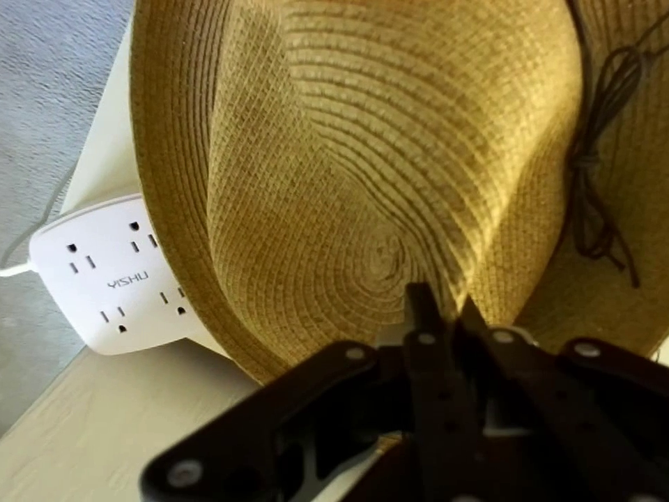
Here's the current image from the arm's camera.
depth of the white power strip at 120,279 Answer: 34.1 cm.
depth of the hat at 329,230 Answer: 19.8 cm.
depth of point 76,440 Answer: 33.1 cm.
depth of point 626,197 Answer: 18.0 cm.
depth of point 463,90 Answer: 14.7 cm.
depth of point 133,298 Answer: 34.6 cm.
